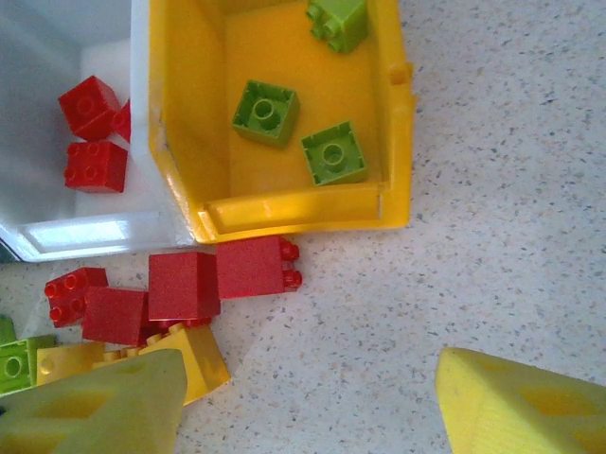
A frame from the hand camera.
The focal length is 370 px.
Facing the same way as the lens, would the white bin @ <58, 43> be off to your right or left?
left
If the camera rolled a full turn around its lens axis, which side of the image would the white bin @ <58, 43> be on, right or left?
left
